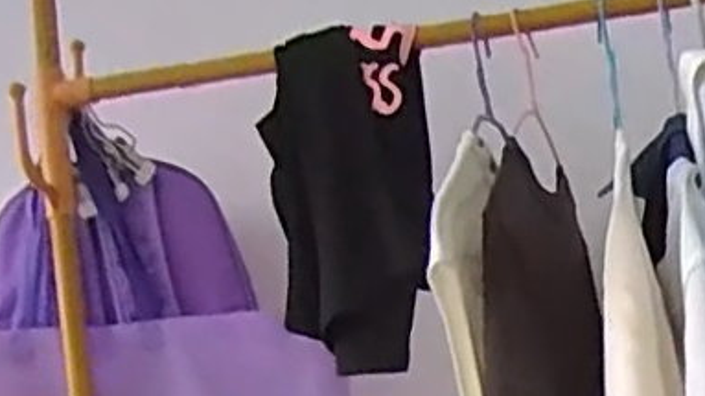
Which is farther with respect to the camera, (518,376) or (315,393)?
(315,393)

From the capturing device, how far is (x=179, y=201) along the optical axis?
1008 millimetres

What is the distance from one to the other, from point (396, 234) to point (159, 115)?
0.279 metres

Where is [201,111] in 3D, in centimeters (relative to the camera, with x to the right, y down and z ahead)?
(-14.0, -8.0, 97.5)

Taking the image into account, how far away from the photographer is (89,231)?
3.181 ft

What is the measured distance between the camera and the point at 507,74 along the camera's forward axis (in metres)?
0.881

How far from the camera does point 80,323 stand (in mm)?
946

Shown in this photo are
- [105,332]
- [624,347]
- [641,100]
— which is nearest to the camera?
[624,347]

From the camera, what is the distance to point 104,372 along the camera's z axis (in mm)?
927

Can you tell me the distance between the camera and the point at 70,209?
0.952 meters

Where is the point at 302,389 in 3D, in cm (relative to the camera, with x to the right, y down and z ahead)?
(-4.4, 16.8, 92.3)

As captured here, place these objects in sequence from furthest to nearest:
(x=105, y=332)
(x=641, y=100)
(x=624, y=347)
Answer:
1. (x=105, y=332)
2. (x=641, y=100)
3. (x=624, y=347)

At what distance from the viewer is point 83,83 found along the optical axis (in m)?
0.971

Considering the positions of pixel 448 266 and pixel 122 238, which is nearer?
pixel 448 266

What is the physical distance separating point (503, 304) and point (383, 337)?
186 mm

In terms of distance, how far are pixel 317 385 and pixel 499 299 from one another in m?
0.287

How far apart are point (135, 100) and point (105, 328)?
216mm

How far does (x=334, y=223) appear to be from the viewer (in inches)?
34.50

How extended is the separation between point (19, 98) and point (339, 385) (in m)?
0.377

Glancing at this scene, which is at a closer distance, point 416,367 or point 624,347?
point 624,347

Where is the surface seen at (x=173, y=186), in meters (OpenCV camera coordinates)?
(-0.171, -0.011, 1.006)

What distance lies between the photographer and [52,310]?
0.961 meters

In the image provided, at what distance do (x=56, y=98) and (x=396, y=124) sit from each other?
0.315 m
